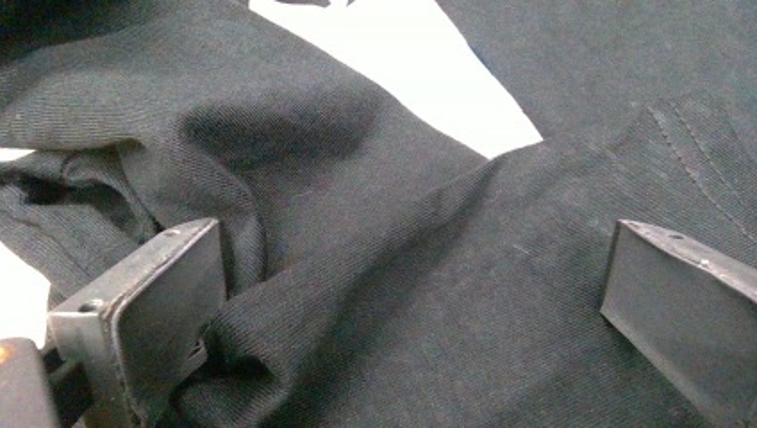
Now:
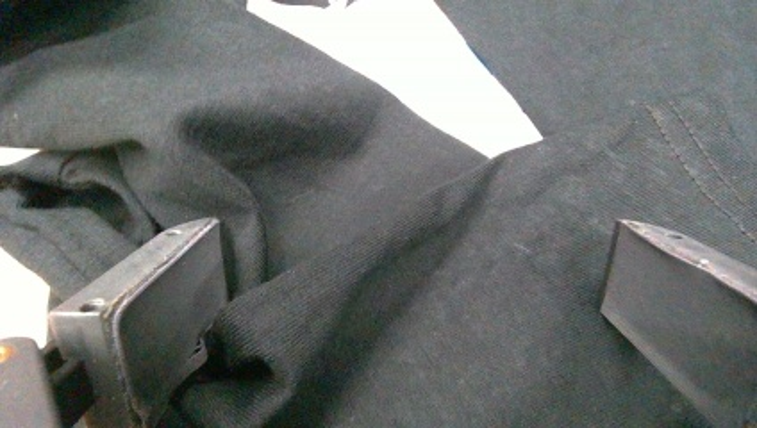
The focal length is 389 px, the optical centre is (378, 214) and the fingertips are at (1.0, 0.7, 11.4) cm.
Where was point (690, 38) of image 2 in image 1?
[693, 39]
